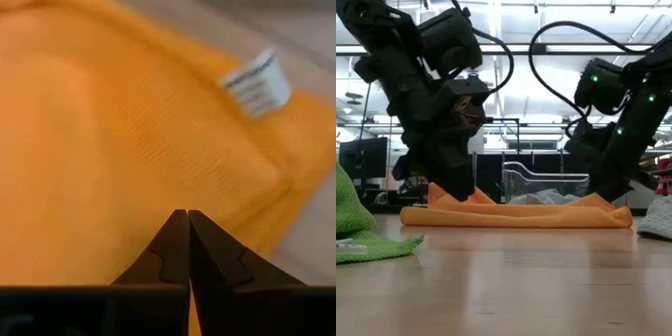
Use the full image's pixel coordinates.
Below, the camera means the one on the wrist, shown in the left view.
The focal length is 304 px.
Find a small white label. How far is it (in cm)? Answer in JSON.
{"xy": [257, 81], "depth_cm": 11.9}
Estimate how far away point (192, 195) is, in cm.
12.4
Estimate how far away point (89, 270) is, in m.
0.127
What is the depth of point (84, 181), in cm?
13.2
